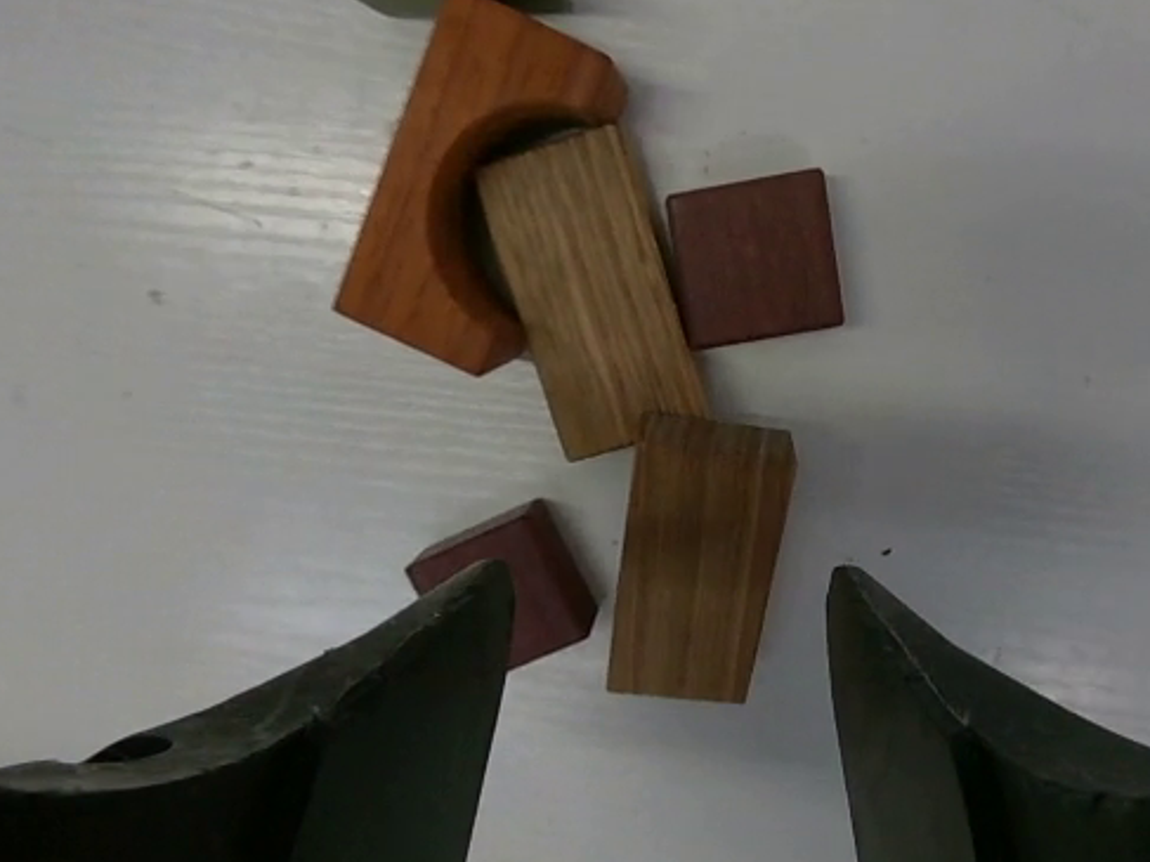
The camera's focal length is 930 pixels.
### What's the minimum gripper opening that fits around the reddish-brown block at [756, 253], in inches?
1.2 inches

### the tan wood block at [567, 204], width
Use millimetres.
29 millimetres

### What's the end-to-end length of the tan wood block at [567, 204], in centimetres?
5.4 centimetres

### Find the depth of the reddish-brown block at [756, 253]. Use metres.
0.177 metres

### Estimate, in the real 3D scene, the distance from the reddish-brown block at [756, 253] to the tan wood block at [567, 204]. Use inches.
1.4 inches

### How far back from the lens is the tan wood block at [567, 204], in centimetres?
17.3 centimetres

